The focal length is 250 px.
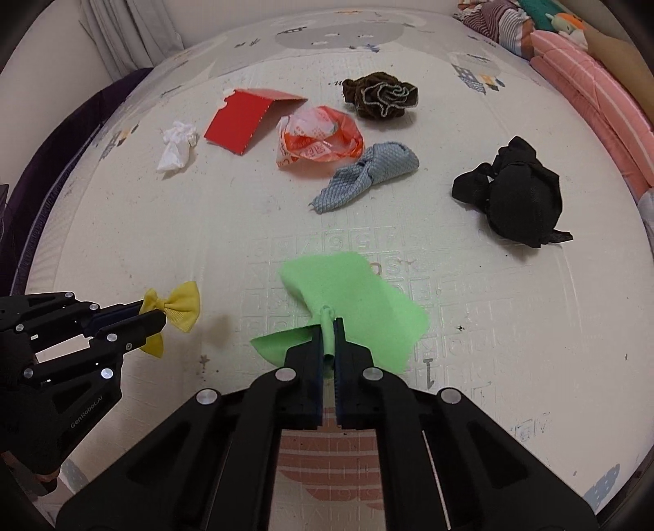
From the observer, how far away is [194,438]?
1.86 inches

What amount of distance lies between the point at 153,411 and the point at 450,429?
27.3 cm

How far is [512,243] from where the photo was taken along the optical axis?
207 millimetres

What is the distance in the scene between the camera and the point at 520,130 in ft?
0.88

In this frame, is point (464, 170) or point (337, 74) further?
point (337, 74)

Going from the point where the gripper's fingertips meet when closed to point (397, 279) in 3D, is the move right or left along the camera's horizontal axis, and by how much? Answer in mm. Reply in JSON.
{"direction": "right", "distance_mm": 60}

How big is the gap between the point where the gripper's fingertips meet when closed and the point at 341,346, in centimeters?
3.3

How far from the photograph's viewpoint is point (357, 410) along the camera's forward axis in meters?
0.07

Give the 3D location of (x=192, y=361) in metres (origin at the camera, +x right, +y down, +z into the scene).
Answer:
(-0.126, 0.093, 0.200)

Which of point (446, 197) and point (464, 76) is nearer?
point (446, 197)

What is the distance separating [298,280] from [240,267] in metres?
0.06

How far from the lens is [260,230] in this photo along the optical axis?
0.806ft

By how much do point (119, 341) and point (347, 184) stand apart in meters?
0.24

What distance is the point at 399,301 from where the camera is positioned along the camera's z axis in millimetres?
198

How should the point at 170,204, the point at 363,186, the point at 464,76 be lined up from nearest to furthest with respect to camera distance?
the point at 363,186, the point at 170,204, the point at 464,76

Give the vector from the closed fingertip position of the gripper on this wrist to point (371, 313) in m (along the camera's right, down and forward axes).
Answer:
(0.033, 0.002, 0.057)

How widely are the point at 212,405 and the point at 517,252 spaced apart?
0.27 m

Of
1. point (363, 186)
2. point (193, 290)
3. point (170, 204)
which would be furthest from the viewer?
point (170, 204)

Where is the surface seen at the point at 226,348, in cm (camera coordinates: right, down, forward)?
(-8.9, 7.7, 20.3)

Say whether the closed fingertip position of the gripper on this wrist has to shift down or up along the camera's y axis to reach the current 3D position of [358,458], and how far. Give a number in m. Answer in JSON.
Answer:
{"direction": "down", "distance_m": 0.121}

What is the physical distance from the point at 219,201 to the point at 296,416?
26.1 centimetres

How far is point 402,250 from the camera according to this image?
21.9 cm

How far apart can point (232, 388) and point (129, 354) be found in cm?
14.5

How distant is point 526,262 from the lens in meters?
0.20

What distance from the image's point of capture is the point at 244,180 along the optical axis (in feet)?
0.90

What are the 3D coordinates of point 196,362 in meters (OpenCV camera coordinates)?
(-0.121, 0.094, 0.199)

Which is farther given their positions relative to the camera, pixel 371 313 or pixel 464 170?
pixel 464 170
